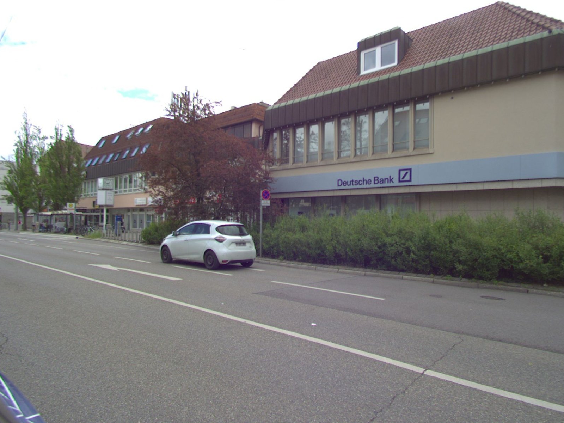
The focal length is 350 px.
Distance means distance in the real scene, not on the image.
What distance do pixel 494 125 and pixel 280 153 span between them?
11.3 metres

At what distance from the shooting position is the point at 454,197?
15541 mm

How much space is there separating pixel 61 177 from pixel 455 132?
134ft

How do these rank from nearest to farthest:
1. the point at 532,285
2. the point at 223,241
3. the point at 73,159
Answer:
the point at 532,285 < the point at 223,241 < the point at 73,159

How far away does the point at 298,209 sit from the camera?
21.6 meters

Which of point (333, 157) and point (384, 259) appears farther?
point (333, 157)

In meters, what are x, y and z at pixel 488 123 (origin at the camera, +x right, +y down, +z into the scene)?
(8.23, -3.39, 13.99)

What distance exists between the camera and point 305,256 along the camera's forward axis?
12.6 meters

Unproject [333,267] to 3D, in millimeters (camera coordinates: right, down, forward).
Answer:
(1693, 1777, 11554)

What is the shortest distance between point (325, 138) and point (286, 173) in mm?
3051

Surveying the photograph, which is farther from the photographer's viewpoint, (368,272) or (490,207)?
(490,207)

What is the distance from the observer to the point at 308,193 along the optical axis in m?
19.6

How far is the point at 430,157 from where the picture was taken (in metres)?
15.4

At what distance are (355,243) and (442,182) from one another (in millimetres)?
6464

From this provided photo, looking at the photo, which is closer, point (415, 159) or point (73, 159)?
point (415, 159)

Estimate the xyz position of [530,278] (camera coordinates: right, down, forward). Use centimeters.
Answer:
(593, 156, 839)

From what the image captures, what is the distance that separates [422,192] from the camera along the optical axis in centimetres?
1556

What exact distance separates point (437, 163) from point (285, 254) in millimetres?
7693

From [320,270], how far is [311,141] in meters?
10.5

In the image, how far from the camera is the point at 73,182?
1566 inches

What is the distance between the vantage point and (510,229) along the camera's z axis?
29.8 ft

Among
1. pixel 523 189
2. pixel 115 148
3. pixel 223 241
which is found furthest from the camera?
pixel 115 148

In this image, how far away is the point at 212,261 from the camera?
10.8 m
